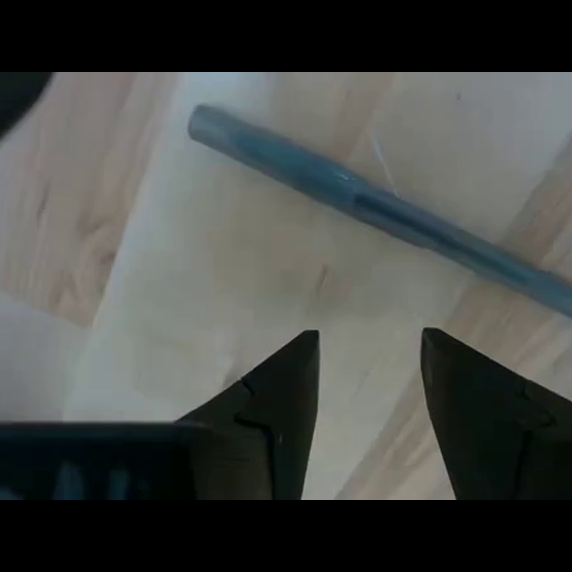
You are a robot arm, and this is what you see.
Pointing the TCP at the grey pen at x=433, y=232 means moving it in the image up.
